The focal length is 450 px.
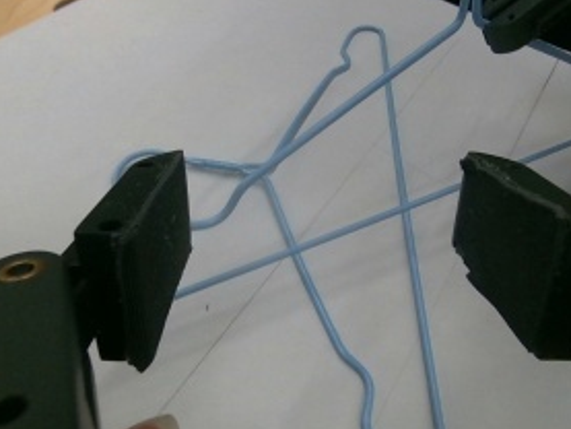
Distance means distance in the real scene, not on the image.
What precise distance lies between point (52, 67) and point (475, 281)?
35.8 cm

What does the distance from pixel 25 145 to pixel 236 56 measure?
17.9cm

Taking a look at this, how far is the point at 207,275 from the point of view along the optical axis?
261mm

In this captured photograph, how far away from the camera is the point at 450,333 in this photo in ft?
0.84

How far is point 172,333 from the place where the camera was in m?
0.24

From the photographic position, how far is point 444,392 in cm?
23.6

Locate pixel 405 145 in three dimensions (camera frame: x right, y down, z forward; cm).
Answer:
(9.2, -5.3, 34.4)

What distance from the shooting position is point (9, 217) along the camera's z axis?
0.878ft

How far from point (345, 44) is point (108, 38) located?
20.6 centimetres

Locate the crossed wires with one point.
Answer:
(405, 207)

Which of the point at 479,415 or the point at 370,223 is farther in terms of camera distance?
the point at 370,223

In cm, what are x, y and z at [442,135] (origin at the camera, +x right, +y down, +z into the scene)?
(12.5, -6.3, 35.5)

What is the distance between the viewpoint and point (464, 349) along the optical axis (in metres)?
0.25

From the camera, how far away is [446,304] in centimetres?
26.7

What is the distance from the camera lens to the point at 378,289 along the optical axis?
26.8 cm

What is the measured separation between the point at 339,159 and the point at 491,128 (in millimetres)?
138

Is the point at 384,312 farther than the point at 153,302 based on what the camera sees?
Yes

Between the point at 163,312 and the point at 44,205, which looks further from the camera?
the point at 44,205
